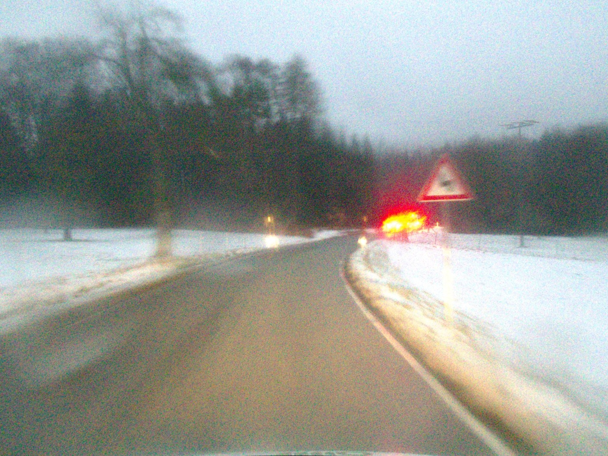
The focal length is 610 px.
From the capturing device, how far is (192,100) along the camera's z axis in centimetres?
2939

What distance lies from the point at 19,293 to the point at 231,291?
4.77 meters

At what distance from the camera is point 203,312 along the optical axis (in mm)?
11262

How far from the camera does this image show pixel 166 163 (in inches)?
1183

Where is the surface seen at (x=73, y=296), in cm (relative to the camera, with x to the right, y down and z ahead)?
(-590, 168, 1556)

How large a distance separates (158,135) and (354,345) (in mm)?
22304

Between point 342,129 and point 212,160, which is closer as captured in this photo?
point 342,129

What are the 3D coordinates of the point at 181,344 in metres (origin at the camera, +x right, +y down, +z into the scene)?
(-1.67, 1.50, 8.29)

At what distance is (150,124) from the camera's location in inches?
1134

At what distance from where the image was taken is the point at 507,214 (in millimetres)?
9753

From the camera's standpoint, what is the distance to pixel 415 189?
33.2ft

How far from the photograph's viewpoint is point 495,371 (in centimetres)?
675

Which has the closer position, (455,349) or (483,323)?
(455,349)

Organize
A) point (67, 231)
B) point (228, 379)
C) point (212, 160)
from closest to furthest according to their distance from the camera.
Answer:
point (228, 379) → point (212, 160) → point (67, 231)

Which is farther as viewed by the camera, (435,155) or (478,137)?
(435,155)

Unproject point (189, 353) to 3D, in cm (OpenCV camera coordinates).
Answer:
(-141, 146, 750)

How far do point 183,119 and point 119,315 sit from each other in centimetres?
1933

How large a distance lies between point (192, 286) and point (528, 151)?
32.4 feet

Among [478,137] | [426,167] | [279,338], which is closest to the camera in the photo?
[279,338]

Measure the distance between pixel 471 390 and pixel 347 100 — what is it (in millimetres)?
5214

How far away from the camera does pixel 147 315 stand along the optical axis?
11.2m

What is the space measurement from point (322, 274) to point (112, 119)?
13.8 metres

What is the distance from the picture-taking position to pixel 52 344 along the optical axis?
28.5ft
